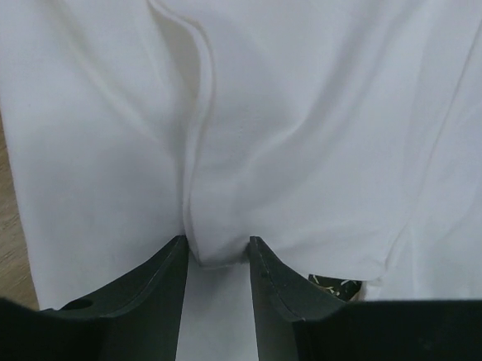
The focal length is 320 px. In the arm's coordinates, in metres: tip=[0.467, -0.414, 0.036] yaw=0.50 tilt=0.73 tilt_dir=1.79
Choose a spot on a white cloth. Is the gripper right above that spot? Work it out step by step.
White cloth: pixel (320, 127)
Going straight down, the gripper lands at: (217, 243)
Gap right in the image ~ 0.045 m
Gap up in the image ~ 0.052 m
Image right, in the arm's axes = (cos(yaw), sin(yaw)) = (cos(0.50), sin(0.50)) = (0.878, 0.479)
Image up, in the arm's axes = (-sin(yaw), cos(yaw)) = (-0.479, 0.878)
Move = gap right * image right + gap up * image up = 0.045 * (0.878, 0.479) + 0.052 * (-0.479, 0.878) = (0.015, 0.067) m
New position = tip + move = (0.467, -0.414) + (0.015, 0.067) = (0.482, -0.347) m
Length of the move = sqrt(0.015**2 + 0.067**2) = 0.069 m
Lined up (within 0.02 m)? 0.069 >= 0.02, so no
